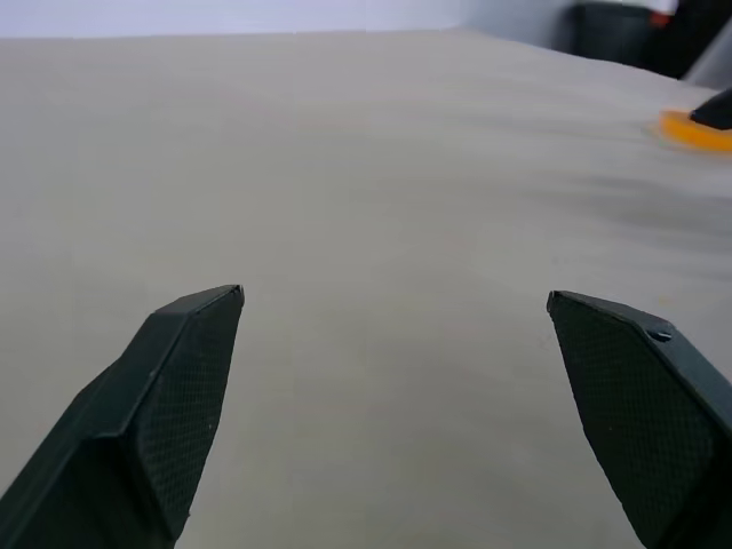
**Check if the spot at (577, 329) is closer to camera than the spot at (651, 390). Answer in JSON.**
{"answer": false}

**Work out how far the spot at (687, 503) is from the camera's viewpoint. (in m) Answer in JSON.**
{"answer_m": 0.06}

**distance camera the spot at (693, 486)
(in m) Answer in JSON.**
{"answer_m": 0.06}

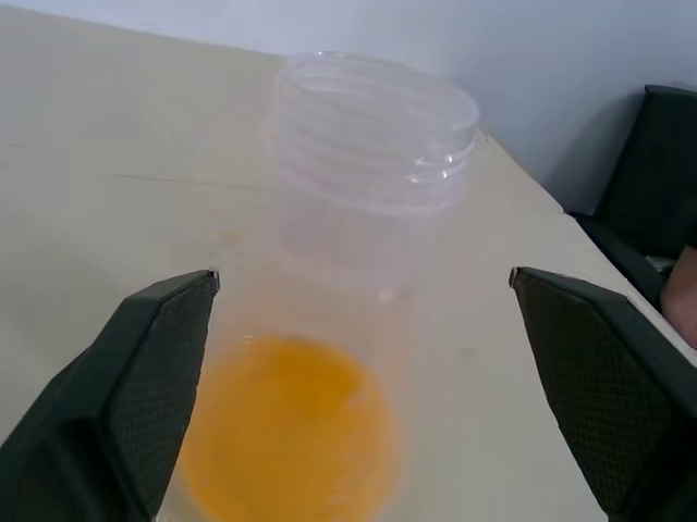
**Check if the spot at (198, 308) is closer to camera than the spot at (618, 365). Answer in JSON.**
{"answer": false}

**Work out how far the spot at (625, 387) is from the camera's viewpoint. (in m) Answer in JSON.**
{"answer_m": 0.06}

**distance camera the spot at (551, 286)
(in m) Answer in JSON.**
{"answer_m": 0.08}

